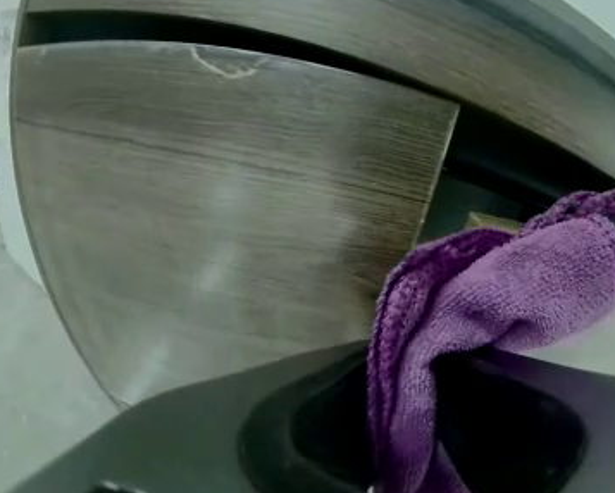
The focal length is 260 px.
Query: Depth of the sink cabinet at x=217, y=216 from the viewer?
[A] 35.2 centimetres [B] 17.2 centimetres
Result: B
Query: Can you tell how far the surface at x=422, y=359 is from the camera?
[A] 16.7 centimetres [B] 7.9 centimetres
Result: B
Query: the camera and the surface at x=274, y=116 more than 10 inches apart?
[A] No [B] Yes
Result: A
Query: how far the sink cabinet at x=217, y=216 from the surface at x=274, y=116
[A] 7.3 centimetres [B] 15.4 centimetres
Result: A
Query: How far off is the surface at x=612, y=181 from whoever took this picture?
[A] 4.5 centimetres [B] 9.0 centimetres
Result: B
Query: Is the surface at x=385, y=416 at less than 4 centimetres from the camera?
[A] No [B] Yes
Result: A
